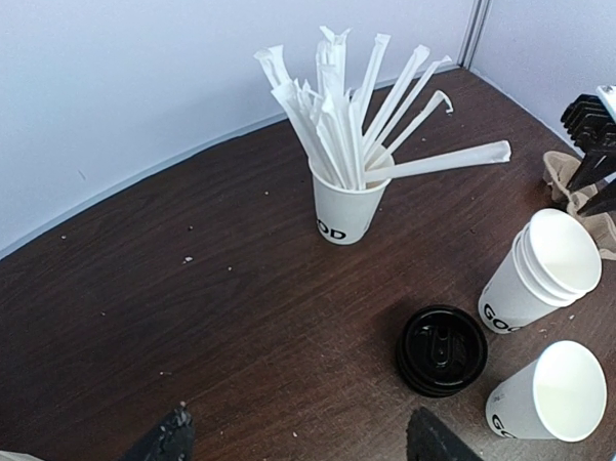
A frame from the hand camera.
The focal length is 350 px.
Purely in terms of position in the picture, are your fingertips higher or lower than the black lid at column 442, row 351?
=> lower
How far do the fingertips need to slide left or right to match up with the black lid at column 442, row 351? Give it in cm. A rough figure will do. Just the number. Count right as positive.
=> +14
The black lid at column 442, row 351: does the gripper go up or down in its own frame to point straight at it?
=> down
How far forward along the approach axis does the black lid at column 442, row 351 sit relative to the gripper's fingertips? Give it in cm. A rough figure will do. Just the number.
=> 18
